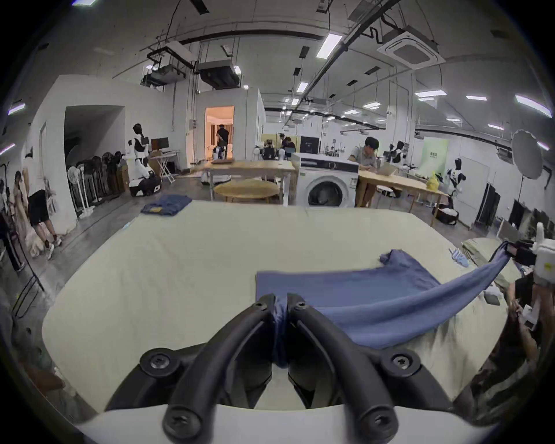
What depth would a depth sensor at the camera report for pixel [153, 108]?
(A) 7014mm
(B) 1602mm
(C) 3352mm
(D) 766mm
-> (C)
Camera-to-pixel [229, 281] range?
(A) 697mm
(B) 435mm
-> (B)
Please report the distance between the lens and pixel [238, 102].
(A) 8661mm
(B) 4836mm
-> (B)
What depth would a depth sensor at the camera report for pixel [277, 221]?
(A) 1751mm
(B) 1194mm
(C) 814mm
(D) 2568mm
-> (C)
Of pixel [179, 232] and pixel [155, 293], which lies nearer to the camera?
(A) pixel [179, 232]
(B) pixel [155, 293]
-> (B)
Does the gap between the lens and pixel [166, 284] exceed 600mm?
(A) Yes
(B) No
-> (B)
